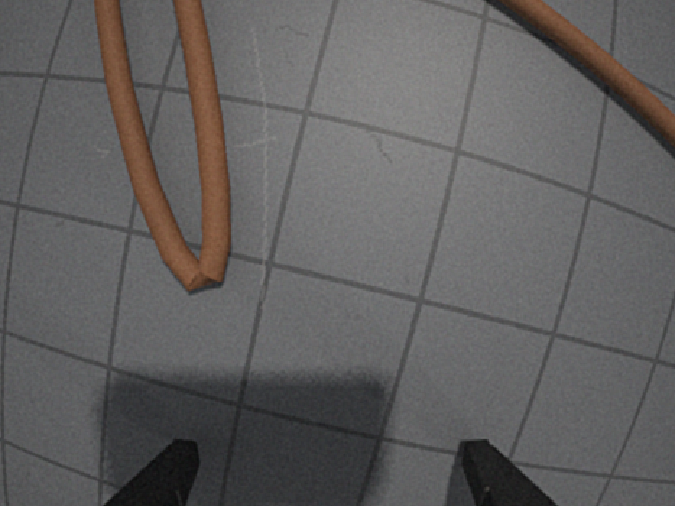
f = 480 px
Query: lateral offset of the surface at (597, 29) from the end effector's fingertips. (in millimetres) No need to be exact. Just the number. Use signs: + is left.
Result: -70
Query: Would the jaws have to travel up or down in the wrist-cam image to be aimed directly at the surface at (166, 282)?
Result: up
Query: Find the left/right offset of the surface at (166, 282) relative to the tips of the gripper. (in millimetres) No need to be exact. Just the number. Count left as positive.
Result: +40
Query: Along the gripper frame's vertical axis, how far is the surface at (597, 29) from where the gripper points in millimetres? No need to be exact. Just the number. Positive means down.
Result: -109
